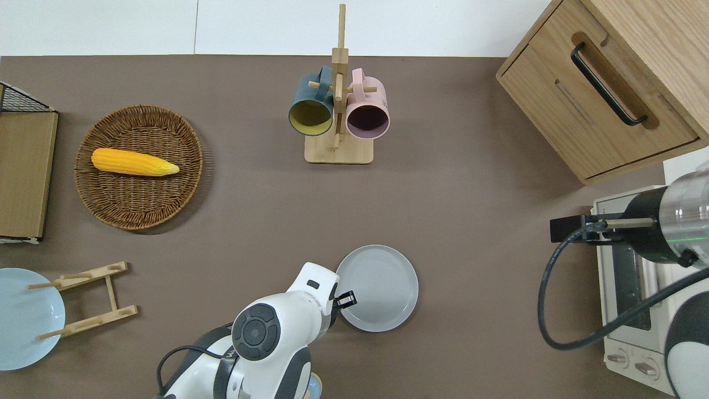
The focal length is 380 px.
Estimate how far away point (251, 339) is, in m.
0.493
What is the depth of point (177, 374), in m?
0.528
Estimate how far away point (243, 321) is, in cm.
50.3
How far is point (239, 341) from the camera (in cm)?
49.6
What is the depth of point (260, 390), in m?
0.506
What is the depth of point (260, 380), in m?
0.502
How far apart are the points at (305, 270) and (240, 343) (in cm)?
18.0
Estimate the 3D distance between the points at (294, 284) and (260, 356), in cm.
16.8
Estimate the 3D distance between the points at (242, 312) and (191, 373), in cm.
11.8
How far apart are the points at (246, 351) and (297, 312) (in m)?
0.082
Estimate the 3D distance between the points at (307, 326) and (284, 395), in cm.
9.2
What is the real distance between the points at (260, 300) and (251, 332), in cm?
4.4
